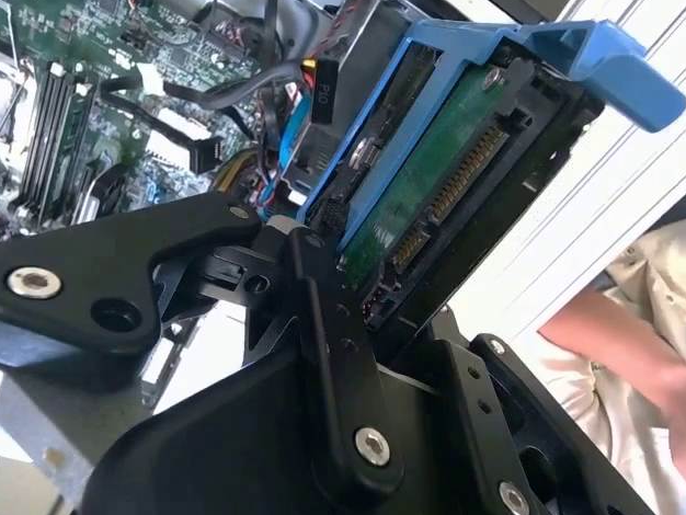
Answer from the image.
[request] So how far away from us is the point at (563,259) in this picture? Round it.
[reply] 19 inches
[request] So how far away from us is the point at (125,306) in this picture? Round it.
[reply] 3 inches
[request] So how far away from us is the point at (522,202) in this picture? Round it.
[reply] 4 inches
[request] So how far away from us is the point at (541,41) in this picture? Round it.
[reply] 3 inches
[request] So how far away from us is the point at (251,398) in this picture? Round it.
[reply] 3 inches
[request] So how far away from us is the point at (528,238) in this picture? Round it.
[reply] 18 inches
